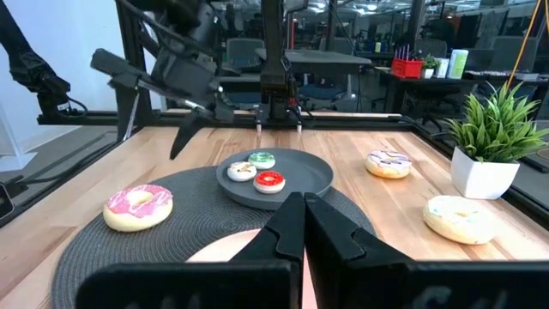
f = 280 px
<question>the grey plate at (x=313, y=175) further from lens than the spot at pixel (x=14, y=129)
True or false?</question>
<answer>false</answer>
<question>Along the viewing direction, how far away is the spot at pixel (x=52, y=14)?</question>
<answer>about 2.382 metres</answer>
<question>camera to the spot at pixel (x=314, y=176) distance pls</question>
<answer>about 0.489 metres</answer>
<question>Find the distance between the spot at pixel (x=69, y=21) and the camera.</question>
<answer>about 2.518 metres</answer>
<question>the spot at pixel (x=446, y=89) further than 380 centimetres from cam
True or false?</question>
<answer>false</answer>
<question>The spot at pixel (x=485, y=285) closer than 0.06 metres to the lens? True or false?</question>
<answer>true</answer>
